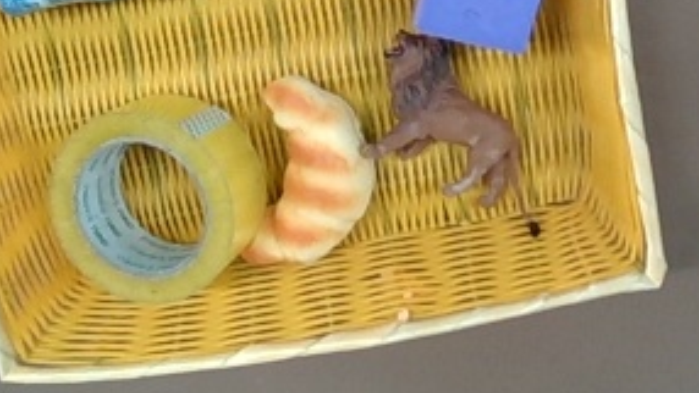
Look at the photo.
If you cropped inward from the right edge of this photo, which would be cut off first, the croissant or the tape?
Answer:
the croissant
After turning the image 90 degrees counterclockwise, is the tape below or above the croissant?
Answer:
below
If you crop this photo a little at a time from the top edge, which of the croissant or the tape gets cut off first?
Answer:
the croissant
